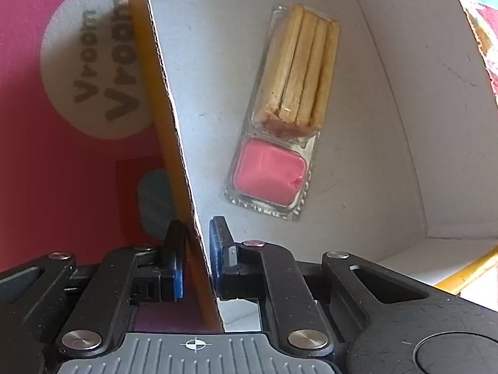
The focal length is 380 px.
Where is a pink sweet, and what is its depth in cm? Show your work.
Position in the image: (271, 172)
Edge pixels: (261, 199), (278, 146)
Size in pixels = √((278 − 261)² + (199 − 146)²) = 56 px
Real size ≈ 2.8 cm
Depth = focal length × real size / size in pixels = 380 × 2.8 / 56 = 19.0 cm
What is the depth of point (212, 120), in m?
0.199
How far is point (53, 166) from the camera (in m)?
0.178
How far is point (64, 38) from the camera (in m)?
0.193
